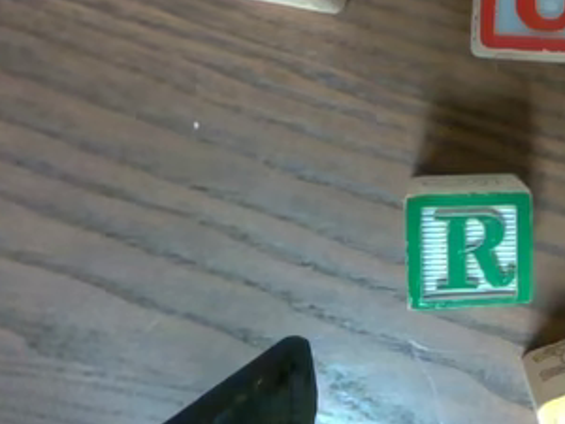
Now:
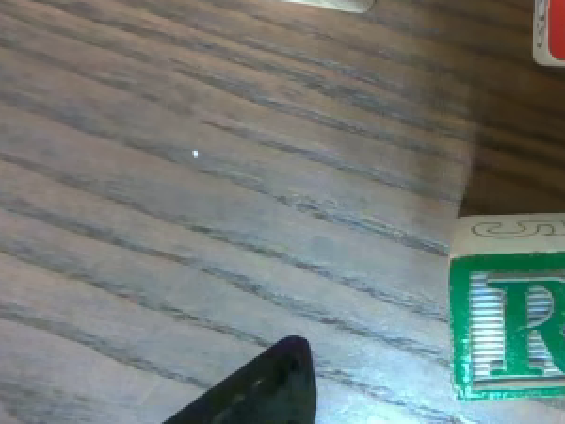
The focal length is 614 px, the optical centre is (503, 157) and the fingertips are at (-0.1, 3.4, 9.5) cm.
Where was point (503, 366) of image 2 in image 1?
[447, 282]
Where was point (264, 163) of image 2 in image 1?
[254, 133]
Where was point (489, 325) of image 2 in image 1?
[436, 251]
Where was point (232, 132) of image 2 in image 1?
[228, 108]
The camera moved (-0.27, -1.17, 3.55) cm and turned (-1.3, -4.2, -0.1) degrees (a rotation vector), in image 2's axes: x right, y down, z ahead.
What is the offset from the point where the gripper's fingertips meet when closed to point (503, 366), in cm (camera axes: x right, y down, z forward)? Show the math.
Match in image 1: (447, 282)
Lens distortion: small
Without the rotation = (447, 282) rotated by (1.3, 4.2, 0.1) degrees = (492, 267)
Parallax in y = 267 - 366 = -99 px
Pixels from centre = 267 - 157 = 110 px
Depth = (focal length × move down - pixels from centre × move ahead) / parallax = (614 × (-1.17) - 110 × 3.55) / (-99) = (-718.38 - 390.5) / (-99) = -1108.88 / (-99) = 11.2 cm
Right of the camera = (x - centre x) × depth / focal length = (503 - 503) × 11.2 / 614 = 0.0 cm
Down from the camera = (y - centre y) × depth / focal length = (366 - 157) × 11.2 / 614 = 3.8 cm
Offset = (right, down, depth) - fingertips = (0.0, 3.8, 11.2) - (-0.1, 3.4, 9.5) = (0.1, 0.4, 1.7) cm
Would the fingertips close on that exact spot? maybe
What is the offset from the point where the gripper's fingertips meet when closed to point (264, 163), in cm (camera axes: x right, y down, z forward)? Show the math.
Match in image 1: (254, 133)
Lens distortion: small
Without the rotation = (254, 133) rotated by (1.3, 4.2, 0.1) degrees = (305, 119)
Parallax in y = 119 - 163 = -44 px
Pixels from centre = 119 - 157 = -38 px
Depth = (focal length × move down - pixels from centre × move ahead) / parallax = (614 × (-1.17) - (-38) × 3.55) / (-44) = (-718.38 - (-134.9)) / (-44) = -583.48 / (-44) = 13.3 cm
Right of the camera = (x - centre x) × depth / focal length = (264 - 503) × 13.3 / 614 = -5.2 cm
Down from the camera = (y - centre y) × depth / focal length = (163 - 157) × 13.3 / 614 = 0.1 cm
Offset = (right, down, depth) - fingertips = (-5.2, 0.1, 13.3) - (-0.1, 3.4, 9.5) = (-5.1, -3.3, 3.8) cm
Would the fingertips close on that exact spot? no
